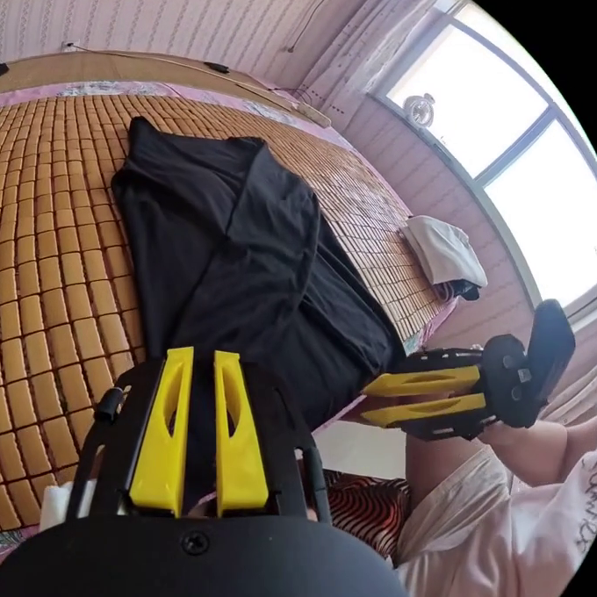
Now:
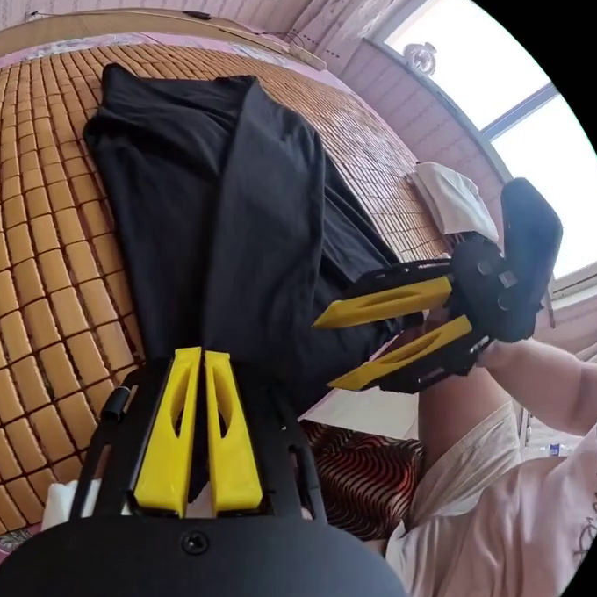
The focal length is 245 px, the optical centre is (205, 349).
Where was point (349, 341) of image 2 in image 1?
[331, 381]
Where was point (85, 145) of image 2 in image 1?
[112, 194]
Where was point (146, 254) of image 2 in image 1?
[158, 297]
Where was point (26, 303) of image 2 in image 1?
[51, 326]
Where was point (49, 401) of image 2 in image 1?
[61, 413]
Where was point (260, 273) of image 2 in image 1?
[254, 320]
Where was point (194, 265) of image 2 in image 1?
[198, 310]
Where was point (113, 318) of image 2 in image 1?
[126, 348]
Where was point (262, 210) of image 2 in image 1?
[259, 265]
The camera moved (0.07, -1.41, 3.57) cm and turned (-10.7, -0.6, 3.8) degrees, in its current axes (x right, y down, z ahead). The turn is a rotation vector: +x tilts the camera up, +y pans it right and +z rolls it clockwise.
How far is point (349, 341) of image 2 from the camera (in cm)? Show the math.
In image 1: (331, 381)
Lens distortion: too large to triangulate
Depth ≈ 28.6 cm
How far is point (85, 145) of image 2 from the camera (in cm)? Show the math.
In image 1: (112, 194)
Lens distortion: too large to triangulate
Depth ≈ 23.4 cm
